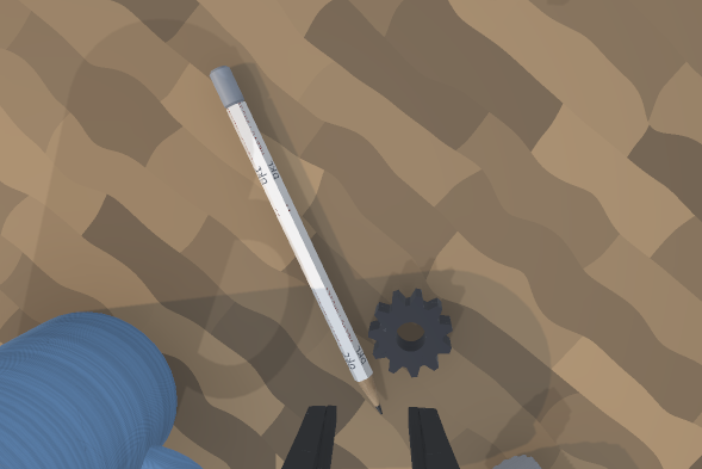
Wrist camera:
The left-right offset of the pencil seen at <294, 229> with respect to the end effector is 0.030 meters to the left.
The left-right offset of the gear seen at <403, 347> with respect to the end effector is 0.011 meters to the right.
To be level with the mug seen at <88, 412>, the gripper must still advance 0.046 meters.
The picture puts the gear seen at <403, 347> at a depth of 0.232 meters.
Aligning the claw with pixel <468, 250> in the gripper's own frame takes 0.037 meters to the right and 0.016 meters up.
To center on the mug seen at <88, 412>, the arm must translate left.
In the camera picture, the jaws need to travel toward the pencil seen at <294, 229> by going up.
